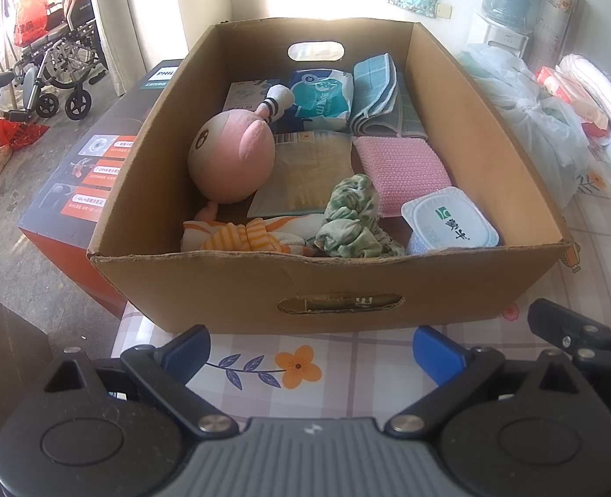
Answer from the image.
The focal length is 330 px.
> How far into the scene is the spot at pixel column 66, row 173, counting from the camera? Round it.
45cm
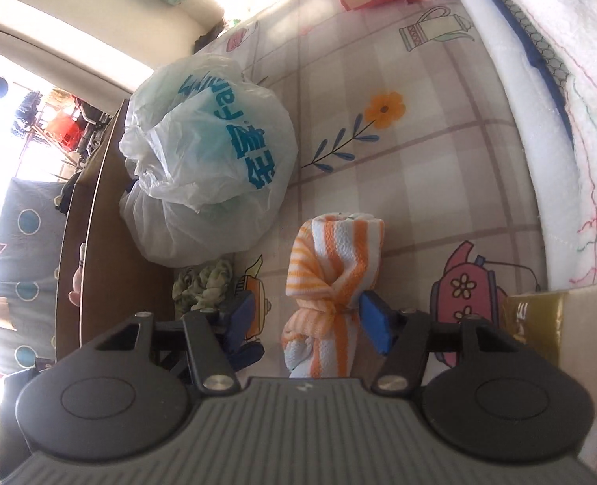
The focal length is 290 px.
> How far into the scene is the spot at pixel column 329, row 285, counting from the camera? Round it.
14cm
